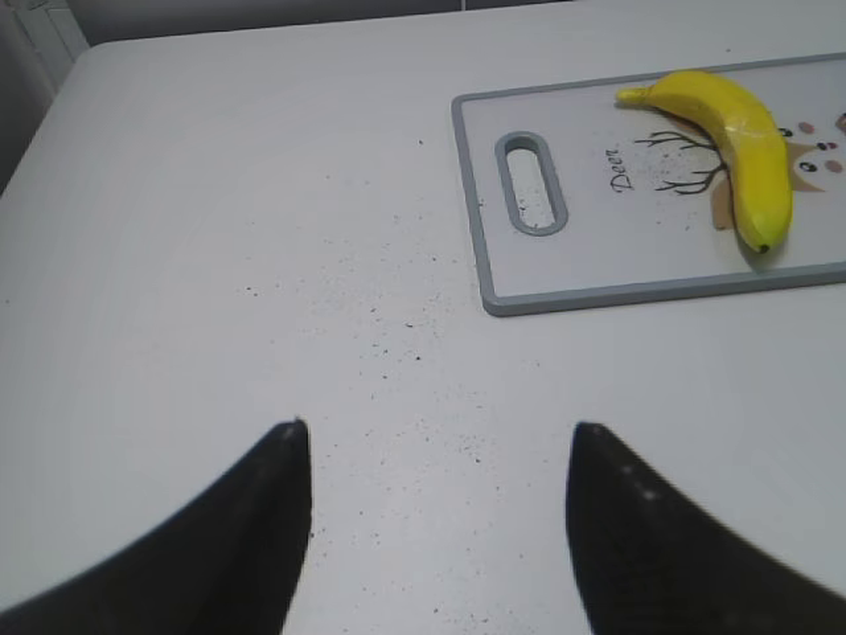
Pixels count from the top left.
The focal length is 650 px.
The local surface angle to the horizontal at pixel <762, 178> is 7 degrees.
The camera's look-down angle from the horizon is 53 degrees.
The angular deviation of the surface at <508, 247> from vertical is 89 degrees.
